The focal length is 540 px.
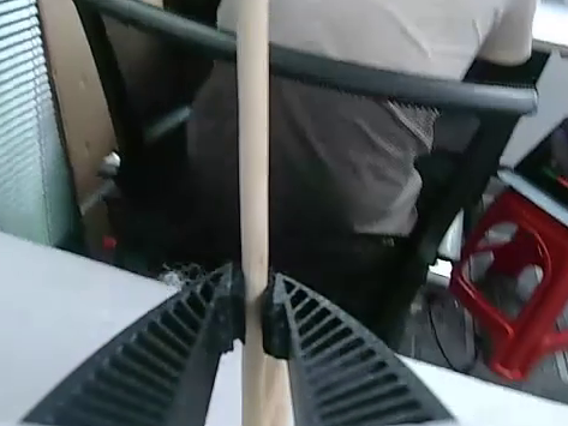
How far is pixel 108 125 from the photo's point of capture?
1299 mm

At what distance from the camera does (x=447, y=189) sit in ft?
1.94

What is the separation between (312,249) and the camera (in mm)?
702

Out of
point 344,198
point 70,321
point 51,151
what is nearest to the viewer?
point 70,321

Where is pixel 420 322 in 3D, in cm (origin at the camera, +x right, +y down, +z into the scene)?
(35.9, 28.7, 144.1)

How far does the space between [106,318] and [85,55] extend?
87.0cm

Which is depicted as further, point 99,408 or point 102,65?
point 102,65

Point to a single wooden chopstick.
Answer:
[252, 85]

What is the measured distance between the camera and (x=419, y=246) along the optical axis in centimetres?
67.2

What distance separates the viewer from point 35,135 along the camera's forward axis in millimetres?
1108

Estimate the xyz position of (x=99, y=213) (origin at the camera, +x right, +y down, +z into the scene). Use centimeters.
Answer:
(-44.4, 0.0, 129.3)

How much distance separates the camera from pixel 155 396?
0.09 metres

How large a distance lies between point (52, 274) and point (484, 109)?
395mm

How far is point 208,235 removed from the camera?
2.437ft

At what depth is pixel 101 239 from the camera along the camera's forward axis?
4.300ft

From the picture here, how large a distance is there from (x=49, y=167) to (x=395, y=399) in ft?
4.01

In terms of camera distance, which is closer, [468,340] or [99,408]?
[99,408]

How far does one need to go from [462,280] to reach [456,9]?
96.1 centimetres
